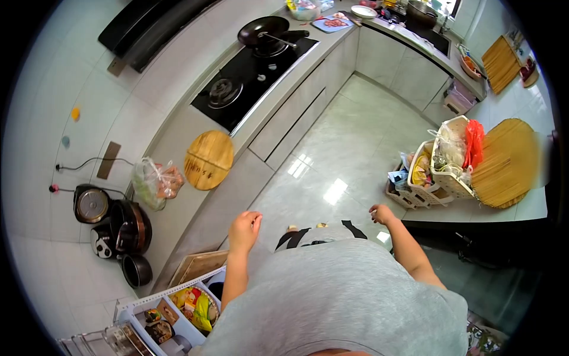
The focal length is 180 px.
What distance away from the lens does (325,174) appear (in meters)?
1.521

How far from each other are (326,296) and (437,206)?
114.6cm

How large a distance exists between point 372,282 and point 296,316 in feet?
0.372

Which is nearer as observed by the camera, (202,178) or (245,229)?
(245,229)

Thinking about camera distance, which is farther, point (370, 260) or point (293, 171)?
point (293, 171)

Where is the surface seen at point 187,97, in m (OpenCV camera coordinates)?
(-0.597, -0.504, 0.973)

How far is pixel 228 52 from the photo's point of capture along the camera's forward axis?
976mm

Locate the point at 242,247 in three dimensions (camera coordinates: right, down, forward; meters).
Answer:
(-0.098, 0.178, 0.426)

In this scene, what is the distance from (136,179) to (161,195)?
30.6cm

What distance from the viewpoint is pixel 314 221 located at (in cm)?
142.4

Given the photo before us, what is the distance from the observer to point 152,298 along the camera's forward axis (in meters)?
0.618

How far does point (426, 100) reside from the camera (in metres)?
1.101

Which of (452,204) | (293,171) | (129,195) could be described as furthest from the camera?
(293,171)

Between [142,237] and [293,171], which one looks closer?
[142,237]

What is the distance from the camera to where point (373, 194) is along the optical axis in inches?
54.91

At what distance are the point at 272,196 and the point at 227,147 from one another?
858mm

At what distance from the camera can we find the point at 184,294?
0.945 m

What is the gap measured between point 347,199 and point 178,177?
1.247m

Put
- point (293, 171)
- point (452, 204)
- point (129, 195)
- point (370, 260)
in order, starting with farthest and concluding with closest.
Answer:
point (293, 171)
point (129, 195)
point (452, 204)
point (370, 260)

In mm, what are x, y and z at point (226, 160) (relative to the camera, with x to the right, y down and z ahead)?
(-253, -75, 811)

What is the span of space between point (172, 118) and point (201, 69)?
37.2 cm

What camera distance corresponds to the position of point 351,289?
7.74 inches

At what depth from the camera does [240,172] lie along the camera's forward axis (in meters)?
1.001
